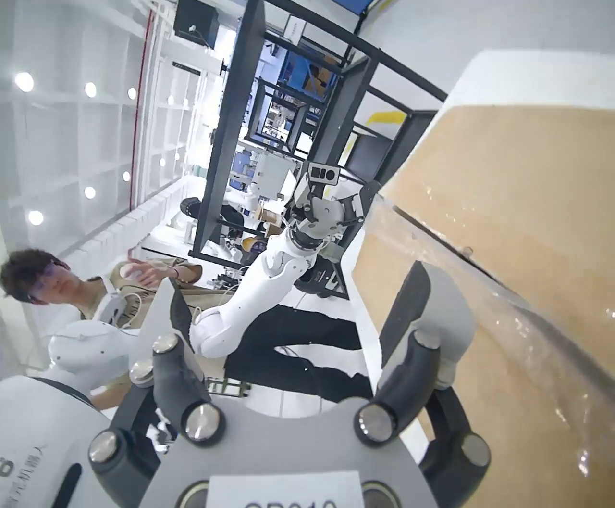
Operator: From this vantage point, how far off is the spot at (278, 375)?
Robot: 0.902 m
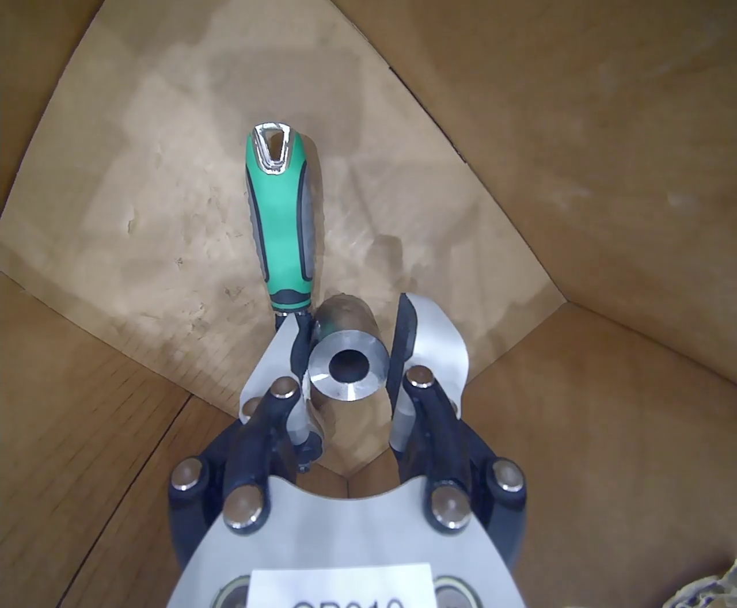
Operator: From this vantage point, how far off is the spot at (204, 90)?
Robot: 0.123 m
